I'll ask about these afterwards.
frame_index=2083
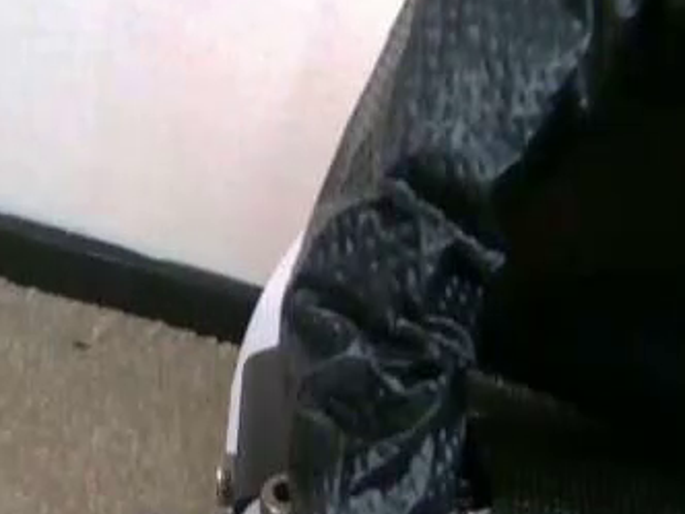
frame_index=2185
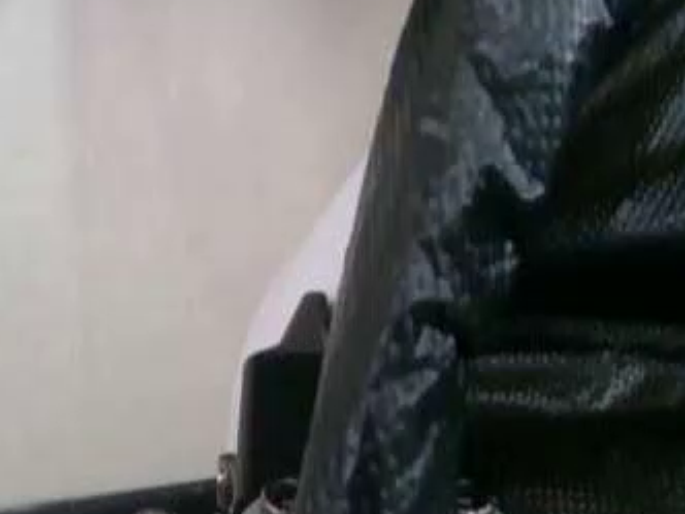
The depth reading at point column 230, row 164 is 44.5 cm.
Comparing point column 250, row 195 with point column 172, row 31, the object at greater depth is point column 250, row 195.
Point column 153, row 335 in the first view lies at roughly 51.4 cm from the camera.
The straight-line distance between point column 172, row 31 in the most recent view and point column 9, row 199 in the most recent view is 12.7 cm.
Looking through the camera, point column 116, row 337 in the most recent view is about 46.6 cm away.
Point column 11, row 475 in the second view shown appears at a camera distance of 48.2 cm.
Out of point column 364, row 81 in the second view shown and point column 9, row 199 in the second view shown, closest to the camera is point column 9, row 199 in the second view shown.
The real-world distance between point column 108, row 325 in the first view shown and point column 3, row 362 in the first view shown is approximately 8.0 cm.
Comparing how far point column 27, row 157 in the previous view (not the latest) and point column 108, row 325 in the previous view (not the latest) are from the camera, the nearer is point column 27, row 157 in the previous view (not the latest).
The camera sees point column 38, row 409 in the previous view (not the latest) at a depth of 45.0 cm.
